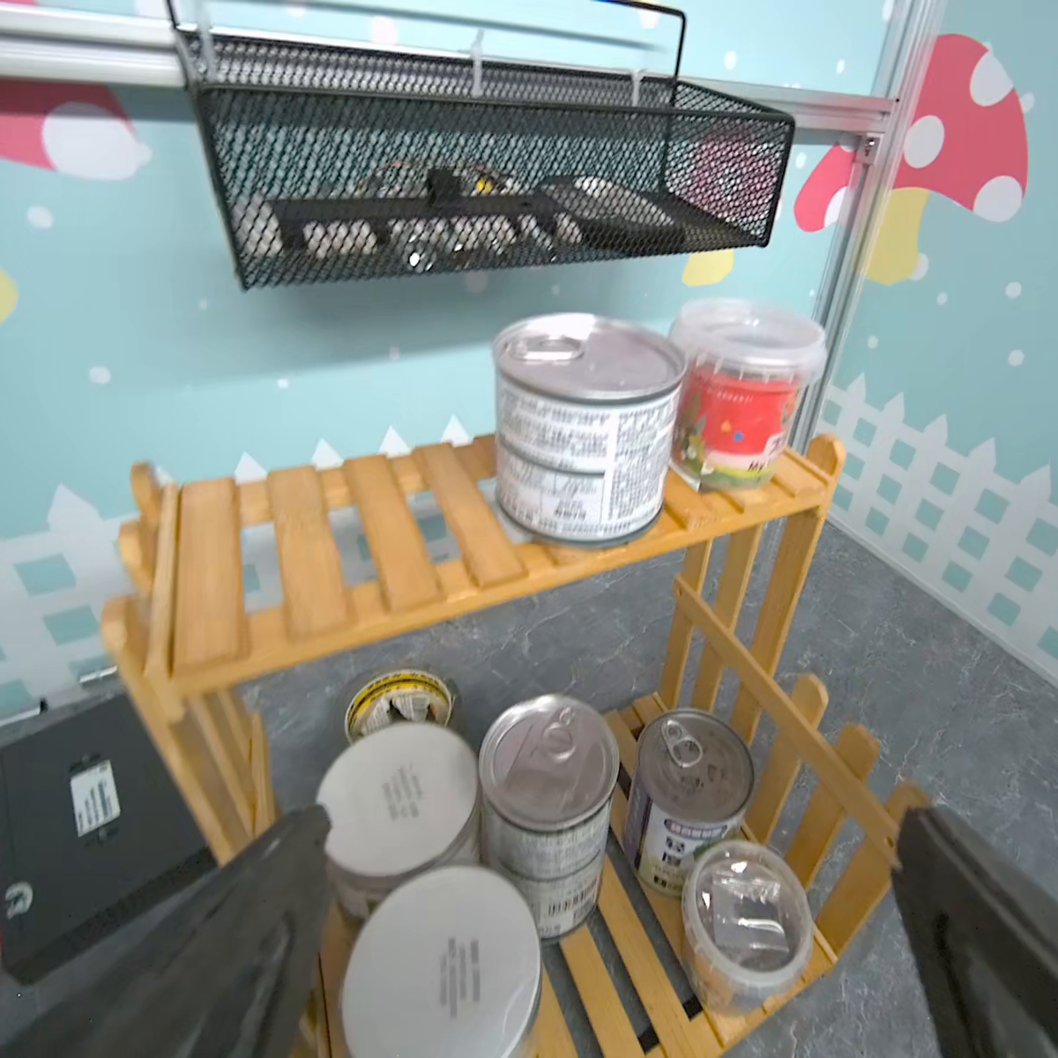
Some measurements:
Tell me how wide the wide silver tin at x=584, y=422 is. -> ~6.7 centimetres
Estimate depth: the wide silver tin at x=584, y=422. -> ~20.3 centimetres
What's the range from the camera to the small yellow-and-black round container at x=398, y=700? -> ~49.1 centimetres
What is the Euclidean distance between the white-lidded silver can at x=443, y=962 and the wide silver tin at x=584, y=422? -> ~22.8 centimetres
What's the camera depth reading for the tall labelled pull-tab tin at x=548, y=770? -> ~31.6 centimetres
